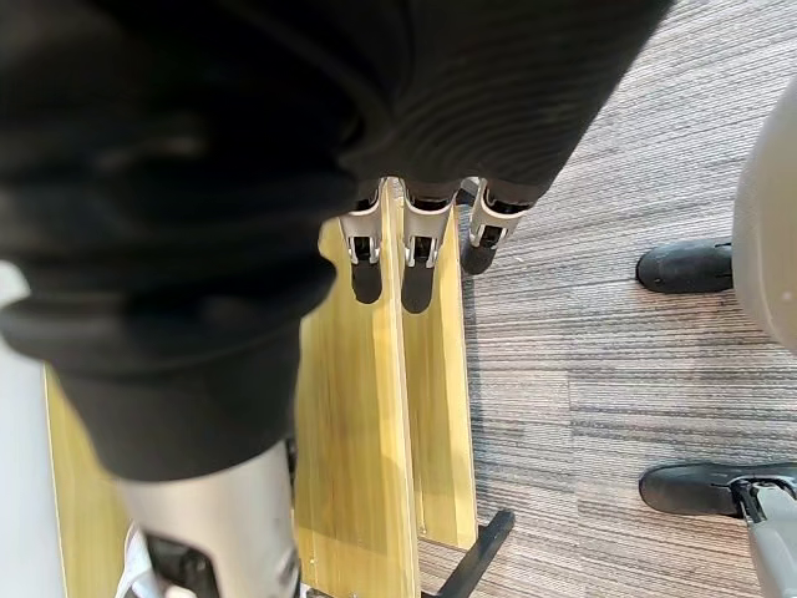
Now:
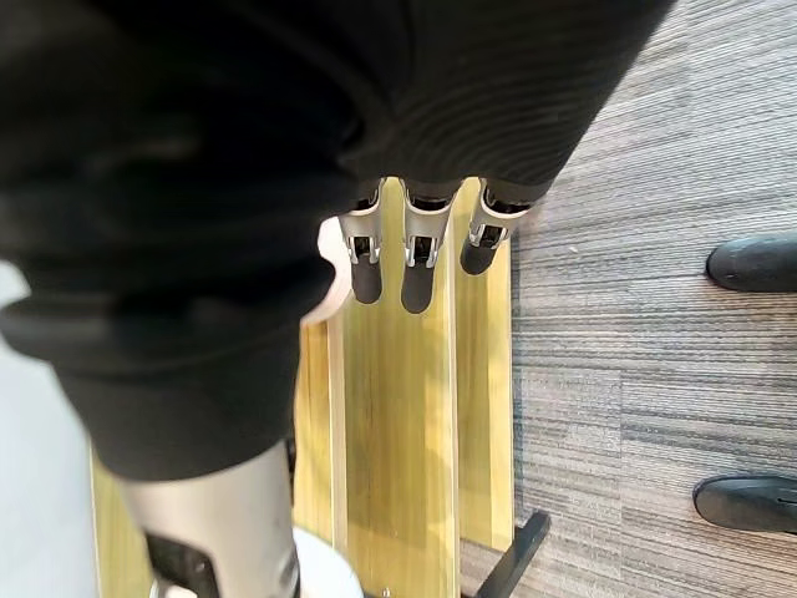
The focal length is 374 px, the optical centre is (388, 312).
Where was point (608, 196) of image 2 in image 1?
[547, 209]
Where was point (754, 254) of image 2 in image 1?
[677, 259]
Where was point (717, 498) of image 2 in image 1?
[659, 486]
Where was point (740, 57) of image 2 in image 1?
[660, 78]
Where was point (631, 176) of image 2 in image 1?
[567, 190]
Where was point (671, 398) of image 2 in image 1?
[613, 394]
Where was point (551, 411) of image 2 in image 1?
[508, 412]
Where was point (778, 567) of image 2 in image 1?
[720, 548]
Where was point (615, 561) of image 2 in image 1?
[575, 552]
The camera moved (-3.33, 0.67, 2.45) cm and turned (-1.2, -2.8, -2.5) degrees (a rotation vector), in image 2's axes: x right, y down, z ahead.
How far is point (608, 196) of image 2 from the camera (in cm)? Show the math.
In image 1: (547, 209)
Lens distortion: small
With the camera's turn undone = (547, 209) rotated by (1.2, 2.8, 2.5) degrees = (575, 206)
Shift in x = 575 - 608 = -33 px
Pixels from centre = 575 - 388 = 187 px
Depth = (focal length * move right - pixels from centre * move ahead) / shift = (374 * (-3.33) - 187 * 2.45) / (-33) = (-1245.42 - 458.15) / (-33) = -1703.57 / (-33) = 51.6 cm
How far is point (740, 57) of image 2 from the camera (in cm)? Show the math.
In image 1: (660, 78)
Lens distortion: too large to triangulate
Depth by eye ~ 43.0 cm
